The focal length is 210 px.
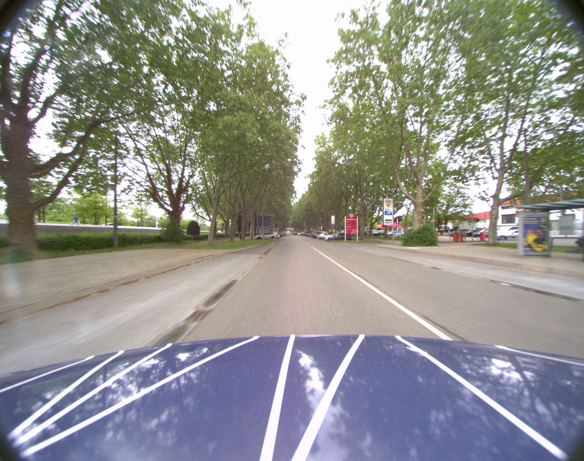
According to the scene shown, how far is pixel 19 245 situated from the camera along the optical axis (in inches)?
415

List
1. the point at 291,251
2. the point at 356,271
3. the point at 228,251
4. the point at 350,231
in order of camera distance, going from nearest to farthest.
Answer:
the point at 356,271 < the point at 228,251 < the point at 291,251 < the point at 350,231

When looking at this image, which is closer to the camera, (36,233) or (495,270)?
(495,270)

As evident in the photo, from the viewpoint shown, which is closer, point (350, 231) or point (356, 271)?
point (356, 271)

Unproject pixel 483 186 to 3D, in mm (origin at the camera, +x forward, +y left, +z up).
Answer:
(19576, -18164, 4411)

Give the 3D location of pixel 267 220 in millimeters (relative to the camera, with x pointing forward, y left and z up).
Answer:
(35675, 4487, 2206)

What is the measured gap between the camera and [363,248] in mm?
19680

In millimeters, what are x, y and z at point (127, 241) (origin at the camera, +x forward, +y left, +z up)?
(18230, 14730, -758)

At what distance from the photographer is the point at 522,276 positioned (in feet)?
24.4

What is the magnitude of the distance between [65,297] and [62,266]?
19.4 feet

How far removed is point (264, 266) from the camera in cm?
998

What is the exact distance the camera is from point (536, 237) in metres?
9.66

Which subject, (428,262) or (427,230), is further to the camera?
(427,230)

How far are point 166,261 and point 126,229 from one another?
31.0m

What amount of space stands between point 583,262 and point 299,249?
1520 cm

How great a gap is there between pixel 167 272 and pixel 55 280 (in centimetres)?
299

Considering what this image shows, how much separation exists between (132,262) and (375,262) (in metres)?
12.0

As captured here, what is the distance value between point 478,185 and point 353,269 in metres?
20.4

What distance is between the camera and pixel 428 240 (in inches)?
686

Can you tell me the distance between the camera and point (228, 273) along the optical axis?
849 cm

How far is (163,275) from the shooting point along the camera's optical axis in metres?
7.84

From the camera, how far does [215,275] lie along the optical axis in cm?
800

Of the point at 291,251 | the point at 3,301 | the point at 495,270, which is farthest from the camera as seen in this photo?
the point at 291,251
